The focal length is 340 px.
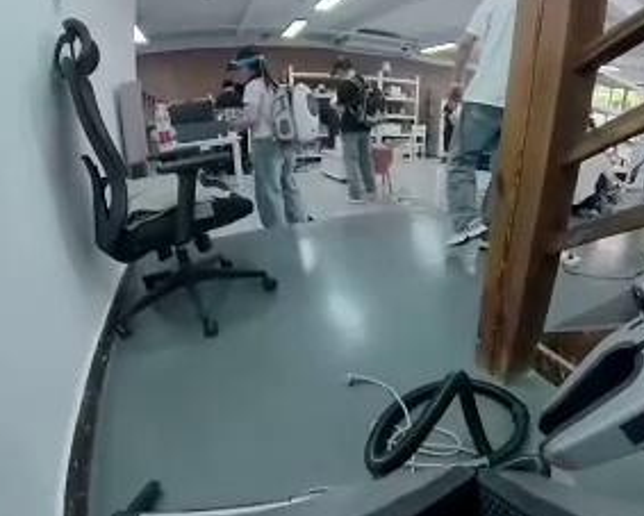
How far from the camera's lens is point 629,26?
42.8 cm

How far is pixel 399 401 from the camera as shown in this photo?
872 mm

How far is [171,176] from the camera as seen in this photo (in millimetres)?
1311

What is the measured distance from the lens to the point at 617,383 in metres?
0.163

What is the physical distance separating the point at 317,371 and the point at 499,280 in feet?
2.104

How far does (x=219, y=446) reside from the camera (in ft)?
2.877

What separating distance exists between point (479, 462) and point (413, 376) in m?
0.405

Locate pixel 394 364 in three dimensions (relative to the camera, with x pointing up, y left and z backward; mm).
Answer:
(-348, -221, -1081)

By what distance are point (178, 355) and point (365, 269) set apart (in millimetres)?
976

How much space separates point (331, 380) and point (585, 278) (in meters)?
1.415

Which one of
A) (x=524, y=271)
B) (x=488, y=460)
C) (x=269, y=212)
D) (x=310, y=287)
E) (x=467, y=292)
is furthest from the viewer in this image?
(x=269, y=212)

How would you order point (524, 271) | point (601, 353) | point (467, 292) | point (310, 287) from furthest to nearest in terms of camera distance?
point (310, 287)
point (467, 292)
point (524, 271)
point (601, 353)

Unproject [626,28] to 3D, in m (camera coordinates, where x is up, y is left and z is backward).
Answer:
(0.487, -0.518, -0.434)

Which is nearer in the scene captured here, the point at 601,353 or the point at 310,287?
the point at 601,353

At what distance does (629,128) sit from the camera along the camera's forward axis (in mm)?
475

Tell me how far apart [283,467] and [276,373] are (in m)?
0.367

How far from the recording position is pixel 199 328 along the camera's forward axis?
1450 millimetres

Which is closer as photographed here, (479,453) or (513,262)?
(479,453)

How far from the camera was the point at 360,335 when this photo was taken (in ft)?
4.169

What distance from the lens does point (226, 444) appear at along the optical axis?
881 mm

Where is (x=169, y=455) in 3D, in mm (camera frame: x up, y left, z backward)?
(-489, 436, -869)

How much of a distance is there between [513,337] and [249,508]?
795 mm

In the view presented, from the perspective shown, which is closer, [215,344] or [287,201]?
[215,344]
